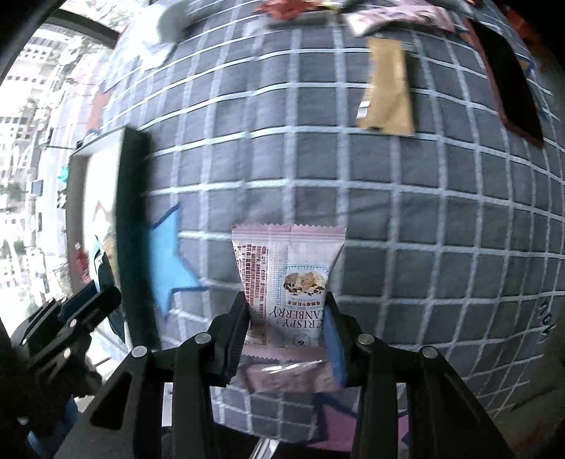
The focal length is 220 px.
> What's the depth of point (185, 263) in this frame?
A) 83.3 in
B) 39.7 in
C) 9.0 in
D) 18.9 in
C
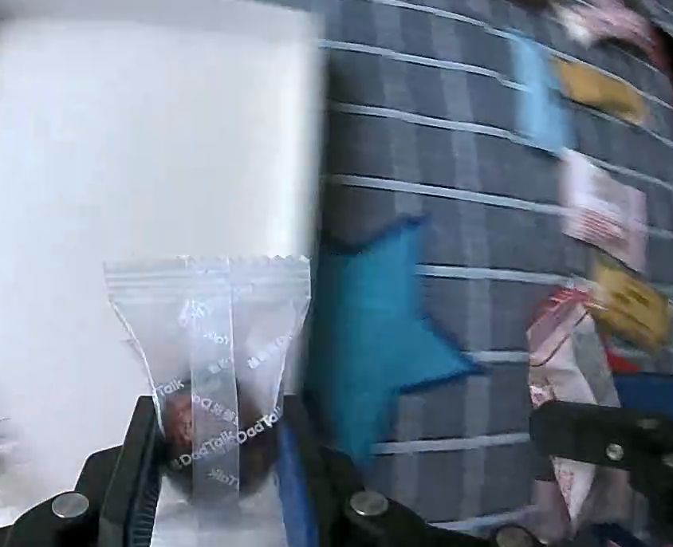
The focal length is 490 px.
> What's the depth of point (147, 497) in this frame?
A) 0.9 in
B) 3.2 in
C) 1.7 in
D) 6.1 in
B
